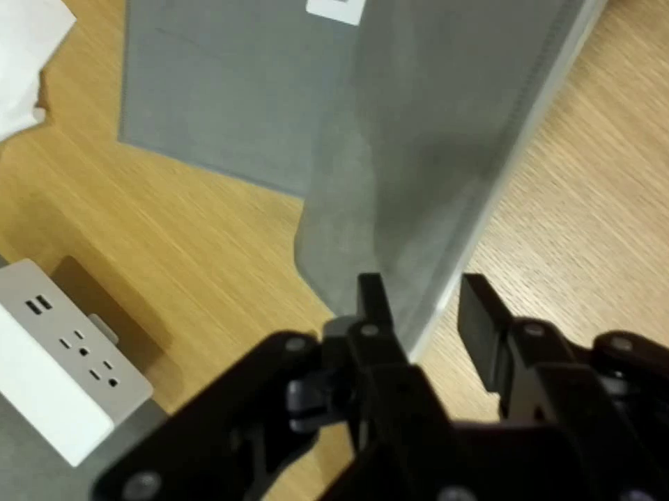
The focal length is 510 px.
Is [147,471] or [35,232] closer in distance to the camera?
[147,471]

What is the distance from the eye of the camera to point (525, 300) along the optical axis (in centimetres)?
31.0

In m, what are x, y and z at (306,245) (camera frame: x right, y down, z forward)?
(-0.018, -0.003, 0.336)

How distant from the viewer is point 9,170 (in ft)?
1.339

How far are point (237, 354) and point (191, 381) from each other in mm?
56

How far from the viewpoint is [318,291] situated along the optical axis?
33.8 cm

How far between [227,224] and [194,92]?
0.292 feet

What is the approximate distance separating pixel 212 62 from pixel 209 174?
7.2 cm

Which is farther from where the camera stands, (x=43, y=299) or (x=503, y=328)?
(x=43, y=299)

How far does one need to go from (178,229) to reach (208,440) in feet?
0.982

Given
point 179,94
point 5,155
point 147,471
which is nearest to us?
point 147,471

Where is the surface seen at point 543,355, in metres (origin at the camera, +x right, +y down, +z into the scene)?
(0.047, 0.024, 0.117)

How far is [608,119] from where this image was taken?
265 millimetres

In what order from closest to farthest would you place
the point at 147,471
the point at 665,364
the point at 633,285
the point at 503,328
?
the point at 147,471, the point at 665,364, the point at 503,328, the point at 633,285

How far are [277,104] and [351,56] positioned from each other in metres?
0.053

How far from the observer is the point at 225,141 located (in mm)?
324

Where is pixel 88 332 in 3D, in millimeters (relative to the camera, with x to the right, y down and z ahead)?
(-181, 61, 372)

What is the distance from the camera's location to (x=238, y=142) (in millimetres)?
321

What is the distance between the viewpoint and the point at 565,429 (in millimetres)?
87

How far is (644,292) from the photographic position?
29.0 centimetres

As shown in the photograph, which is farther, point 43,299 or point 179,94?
point 43,299

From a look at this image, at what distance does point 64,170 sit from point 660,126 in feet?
1.283

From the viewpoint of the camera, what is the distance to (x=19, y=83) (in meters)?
0.372
